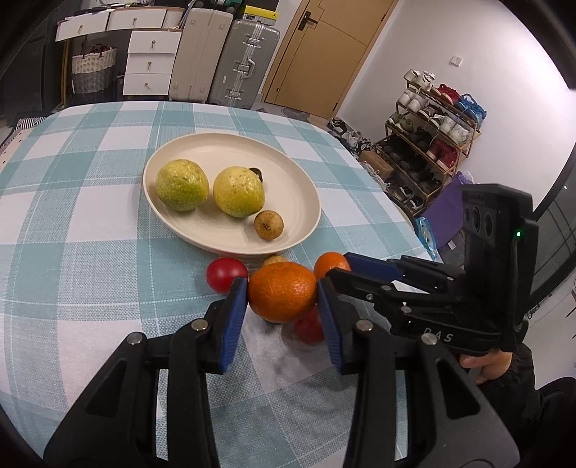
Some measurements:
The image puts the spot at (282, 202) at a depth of 0.315 m.
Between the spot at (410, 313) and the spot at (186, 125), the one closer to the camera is the spot at (410, 313).
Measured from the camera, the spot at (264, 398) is 0.144 m away.
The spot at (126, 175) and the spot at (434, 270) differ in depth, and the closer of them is the spot at (434, 270).
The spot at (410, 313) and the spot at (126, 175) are 0.351 m apart.
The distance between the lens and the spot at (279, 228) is 0.244 m.
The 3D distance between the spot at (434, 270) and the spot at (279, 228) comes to 0.187 m.
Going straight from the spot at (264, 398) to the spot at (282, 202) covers 0.248 m.
